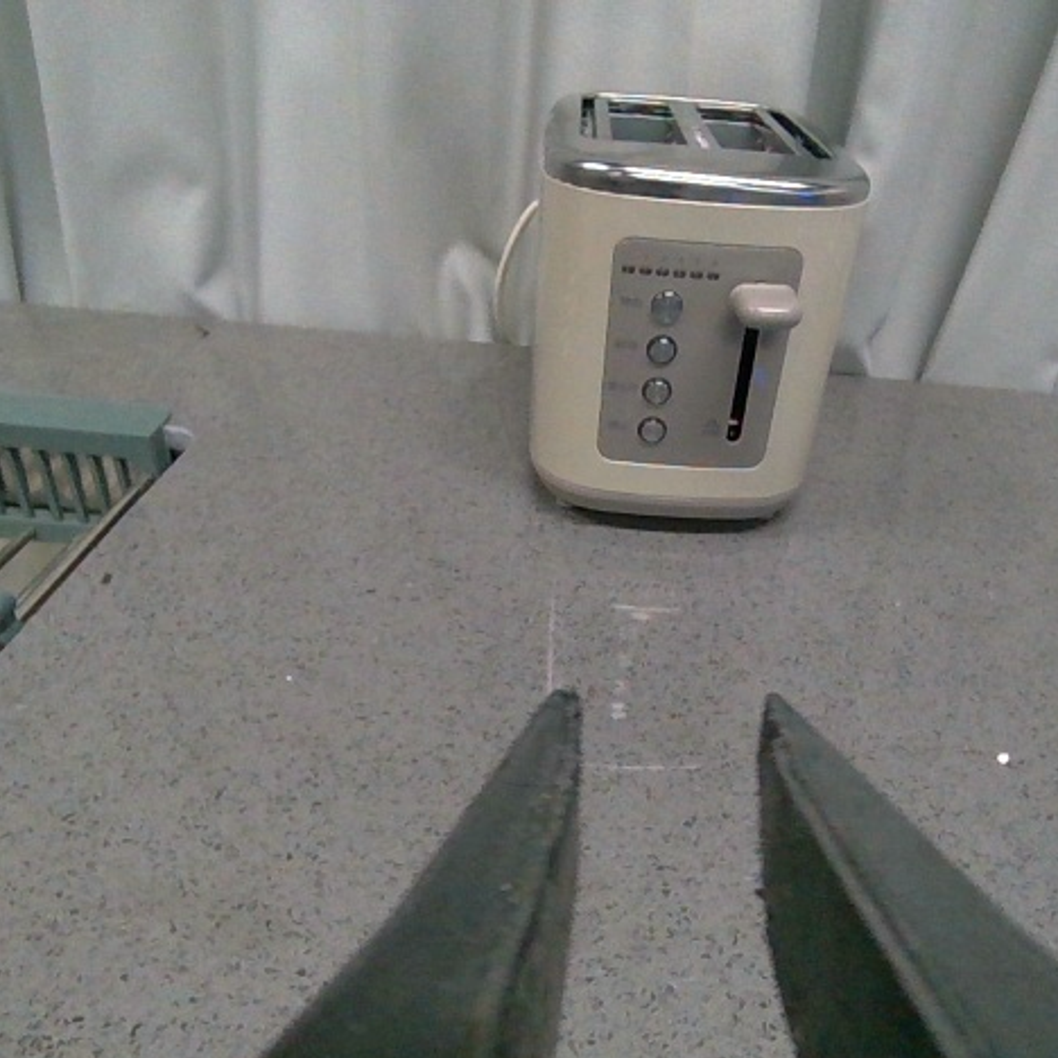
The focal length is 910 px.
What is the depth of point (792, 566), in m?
0.480
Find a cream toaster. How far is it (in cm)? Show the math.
Location: (697, 220)
Edge pixels: (537, 296), (837, 319)
Size in pixels = √((837 − 537)² + (319 − 296)²) = 301 px
Real size ≈ 14.4 cm
Distance = focal length × real size ÷ size in pixels = 910 × 14.4 ÷ 301 = 43.5 cm
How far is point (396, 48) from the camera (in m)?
0.603
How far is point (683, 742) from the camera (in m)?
0.365
